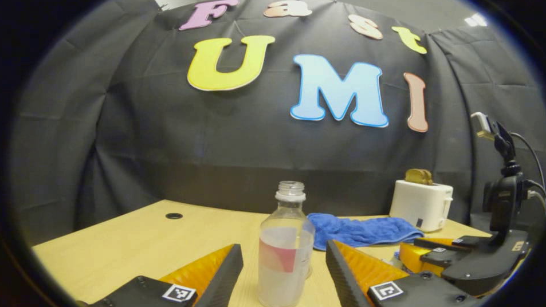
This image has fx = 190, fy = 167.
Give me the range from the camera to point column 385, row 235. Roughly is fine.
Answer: About 38cm
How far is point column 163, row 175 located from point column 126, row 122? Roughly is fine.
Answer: About 35cm
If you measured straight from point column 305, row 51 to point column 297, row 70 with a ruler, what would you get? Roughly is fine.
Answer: About 12cm
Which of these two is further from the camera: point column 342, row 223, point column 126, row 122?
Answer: Point column 126, row 122
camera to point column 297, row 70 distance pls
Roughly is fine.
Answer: About 62cm
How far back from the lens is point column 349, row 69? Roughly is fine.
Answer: About 62cm
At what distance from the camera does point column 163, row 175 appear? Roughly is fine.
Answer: About 61cm
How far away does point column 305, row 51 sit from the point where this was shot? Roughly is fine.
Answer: About 63cm
